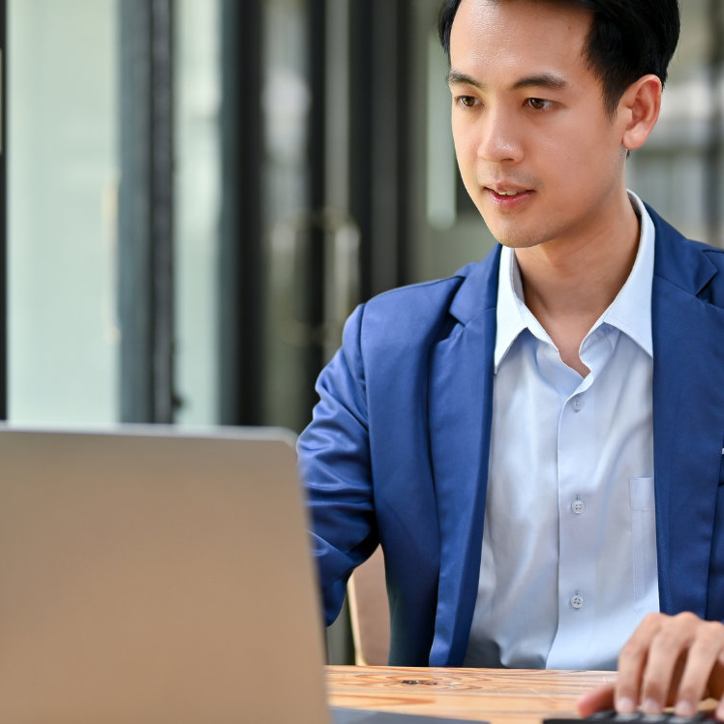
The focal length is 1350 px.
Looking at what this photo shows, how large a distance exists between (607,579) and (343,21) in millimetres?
4059

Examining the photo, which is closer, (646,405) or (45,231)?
(646,405)

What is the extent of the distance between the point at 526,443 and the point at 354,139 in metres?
4.29

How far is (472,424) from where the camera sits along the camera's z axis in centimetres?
141

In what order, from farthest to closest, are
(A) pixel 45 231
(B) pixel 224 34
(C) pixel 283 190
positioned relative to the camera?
1. (C) pixel 283 190
2. (B) pixel 224 34
3. (A) pixel 45 231

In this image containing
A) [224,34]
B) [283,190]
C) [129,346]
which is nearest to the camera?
[129,346]

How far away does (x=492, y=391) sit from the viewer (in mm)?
1438

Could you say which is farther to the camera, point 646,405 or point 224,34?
point 224,34

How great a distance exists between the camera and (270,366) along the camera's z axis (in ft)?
12.7

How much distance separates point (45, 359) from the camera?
2.28 meters

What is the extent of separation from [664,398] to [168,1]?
1.73 m

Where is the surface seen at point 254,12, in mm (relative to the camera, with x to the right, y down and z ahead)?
(-271, -880, 3397)

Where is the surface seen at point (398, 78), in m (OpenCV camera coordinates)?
(0.16, -1.26, 6.01)

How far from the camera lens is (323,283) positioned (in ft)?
15.3

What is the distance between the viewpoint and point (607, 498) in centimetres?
141

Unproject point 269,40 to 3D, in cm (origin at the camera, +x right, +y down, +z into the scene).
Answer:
(-25, -86, 363)

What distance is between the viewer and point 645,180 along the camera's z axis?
5.96 metres

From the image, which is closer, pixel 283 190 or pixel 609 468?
pixel 609 468

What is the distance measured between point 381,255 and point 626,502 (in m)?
4.66

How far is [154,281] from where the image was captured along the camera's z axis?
9.09 ft

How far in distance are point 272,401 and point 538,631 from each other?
253cm

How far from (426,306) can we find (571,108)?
10.6 inches

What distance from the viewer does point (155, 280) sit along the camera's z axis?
277 cm
